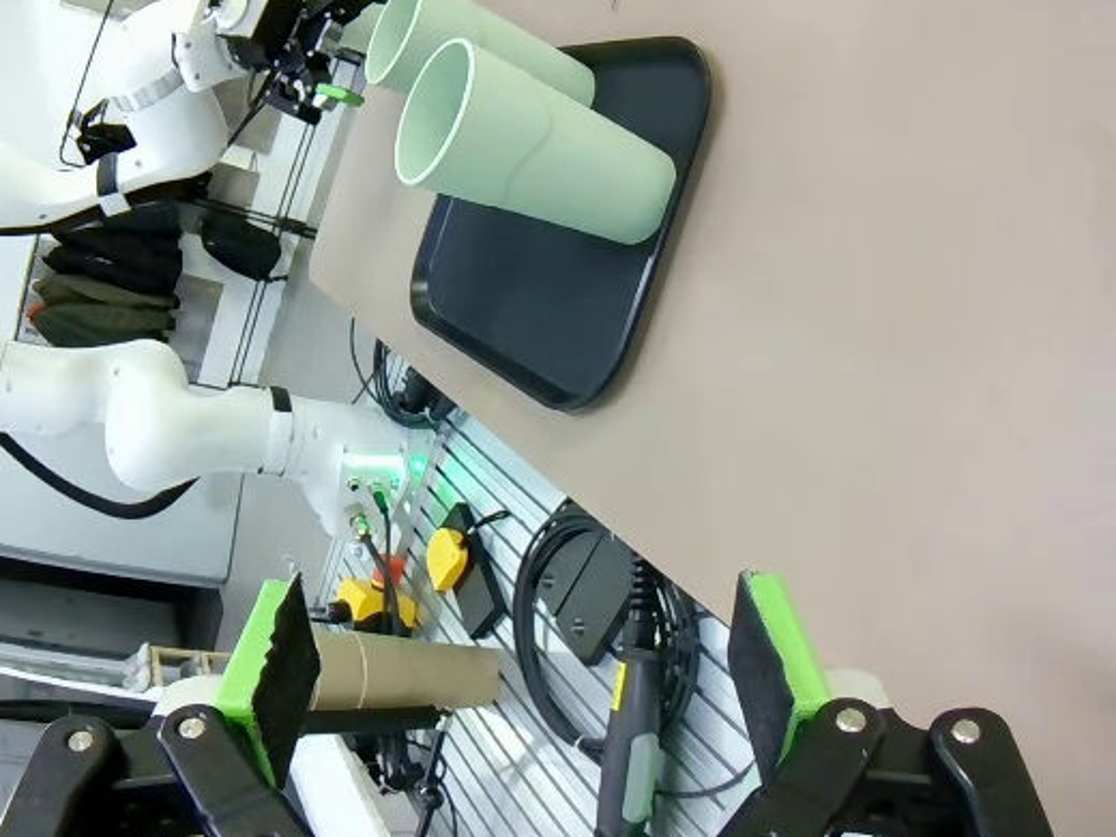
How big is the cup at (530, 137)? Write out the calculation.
Actual span ≈ 16.8 cm
Endpoints: (407, 104), (674, 176)
Span in the image = √((674 − 407)² + (176 − 104)²) = 277 px
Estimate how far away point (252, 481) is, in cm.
432.3
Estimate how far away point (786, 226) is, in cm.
38.9
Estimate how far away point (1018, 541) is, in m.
0.255
